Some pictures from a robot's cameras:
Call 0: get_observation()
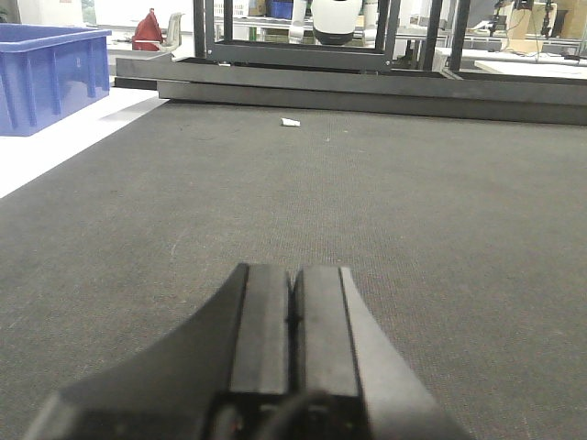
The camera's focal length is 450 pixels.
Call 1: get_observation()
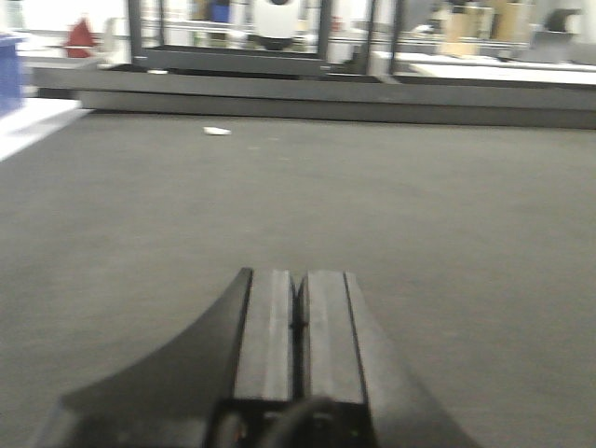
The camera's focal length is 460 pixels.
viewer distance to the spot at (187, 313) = 348 mm
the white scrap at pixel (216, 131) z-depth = 841 mm
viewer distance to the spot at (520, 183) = 665 mm
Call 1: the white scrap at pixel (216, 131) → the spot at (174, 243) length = 427 mm
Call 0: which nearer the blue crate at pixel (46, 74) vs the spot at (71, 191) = The spot at (71, 191)
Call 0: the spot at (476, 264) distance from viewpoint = 413 mm
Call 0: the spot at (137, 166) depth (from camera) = 624 mm
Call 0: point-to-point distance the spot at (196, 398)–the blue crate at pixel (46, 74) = 879 mm
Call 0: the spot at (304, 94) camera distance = 966 mm
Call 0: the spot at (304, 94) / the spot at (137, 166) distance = 458 mm
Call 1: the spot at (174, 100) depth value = 948 mm
